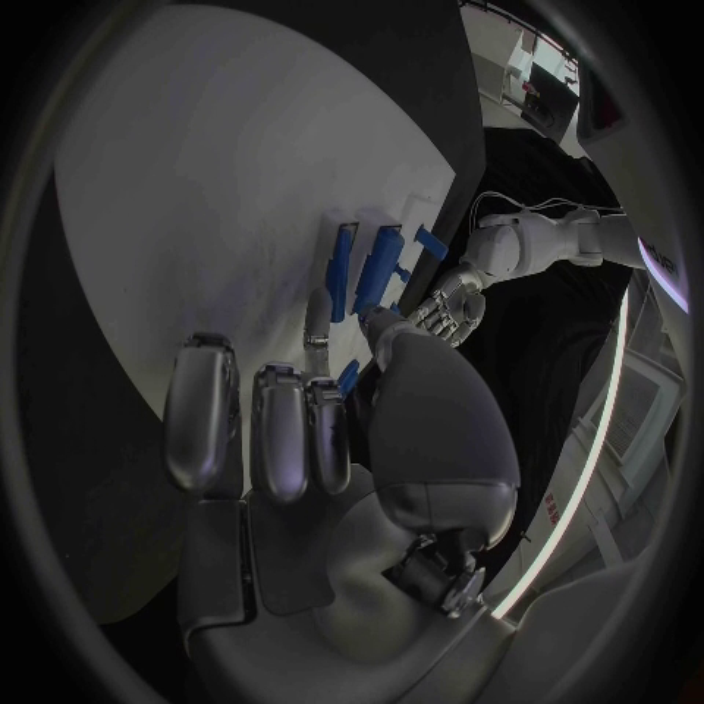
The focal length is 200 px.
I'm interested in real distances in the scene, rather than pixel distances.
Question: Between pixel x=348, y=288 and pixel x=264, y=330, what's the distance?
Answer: 66 mm

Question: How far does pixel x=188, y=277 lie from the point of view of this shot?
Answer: 60 mm

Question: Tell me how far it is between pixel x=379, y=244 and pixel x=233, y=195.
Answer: 97 mm

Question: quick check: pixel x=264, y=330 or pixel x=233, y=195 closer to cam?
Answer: pixel x=233, y=195

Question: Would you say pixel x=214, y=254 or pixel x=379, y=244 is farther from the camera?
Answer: pixel x=379, y=244

